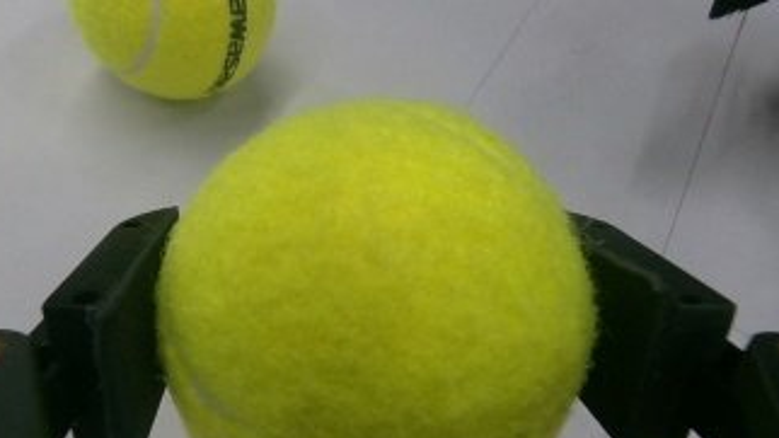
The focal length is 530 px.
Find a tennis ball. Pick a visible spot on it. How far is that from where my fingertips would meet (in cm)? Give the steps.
Where the fingertips would meet: at (346, 267), depth ≈ 10.8 cm
Tennis ball: at (180, 47), depth ≈ 16.1 cm
Forward = object depth − fingertip depth = 16.1 − 10.8 = 5.3 cm
Right of the fingertips ≈ -4.9 cm
Down from the fingertips ≈ -7.0 cm
Straight-line distance = √(forward² + right² + down²) = √(5.3² + (-4.9)² + (-7.0)²) = 10.1 cm
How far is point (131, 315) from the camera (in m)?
0.08
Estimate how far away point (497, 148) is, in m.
0.06
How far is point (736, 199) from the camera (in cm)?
21.5
